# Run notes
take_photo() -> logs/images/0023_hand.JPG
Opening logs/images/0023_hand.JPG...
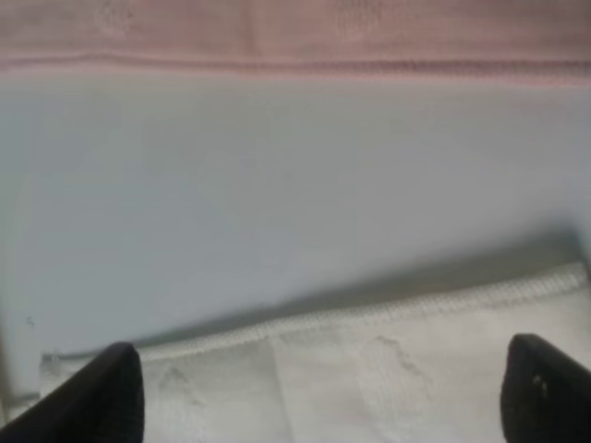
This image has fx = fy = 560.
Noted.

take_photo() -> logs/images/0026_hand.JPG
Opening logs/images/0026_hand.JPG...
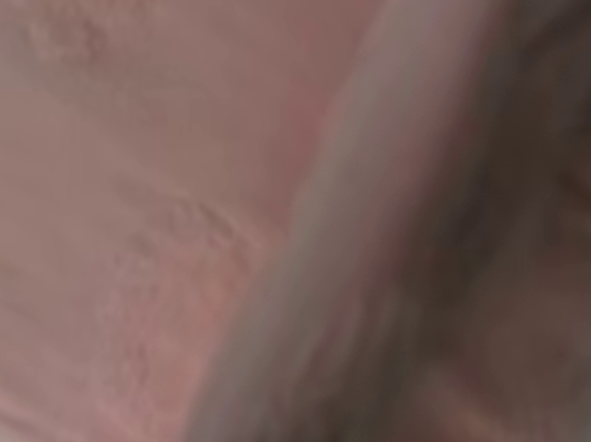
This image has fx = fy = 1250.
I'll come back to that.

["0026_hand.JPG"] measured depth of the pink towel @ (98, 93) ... 20.1 cm
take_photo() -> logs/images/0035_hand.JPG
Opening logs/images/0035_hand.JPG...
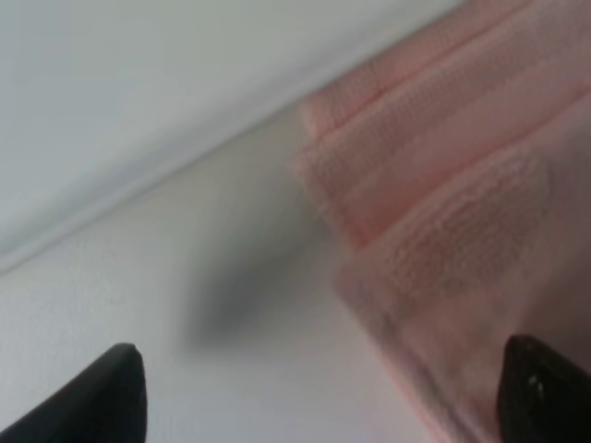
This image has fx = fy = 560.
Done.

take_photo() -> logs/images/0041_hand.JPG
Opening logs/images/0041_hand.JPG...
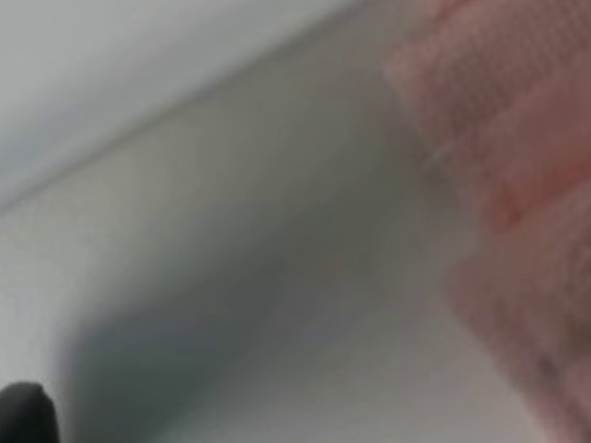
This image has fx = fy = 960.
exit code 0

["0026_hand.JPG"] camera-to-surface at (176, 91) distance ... 20.1 cm
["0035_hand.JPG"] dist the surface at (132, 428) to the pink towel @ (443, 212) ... 8.0 cm
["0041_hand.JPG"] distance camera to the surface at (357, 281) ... 12.4 cm
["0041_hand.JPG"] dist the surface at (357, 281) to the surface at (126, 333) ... 3.0 cm
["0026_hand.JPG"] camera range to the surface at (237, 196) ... 19.8 cm
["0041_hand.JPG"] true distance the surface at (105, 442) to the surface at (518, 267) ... 5.9 cm
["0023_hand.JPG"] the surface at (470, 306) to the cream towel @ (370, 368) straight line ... 4.4 cm
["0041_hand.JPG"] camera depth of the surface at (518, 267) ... 12.0 cm
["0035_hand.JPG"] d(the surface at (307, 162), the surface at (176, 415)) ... 7.0 cm
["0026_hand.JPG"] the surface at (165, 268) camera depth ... 19.7 cm
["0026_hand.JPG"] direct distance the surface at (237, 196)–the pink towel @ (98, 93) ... 2.8 cm
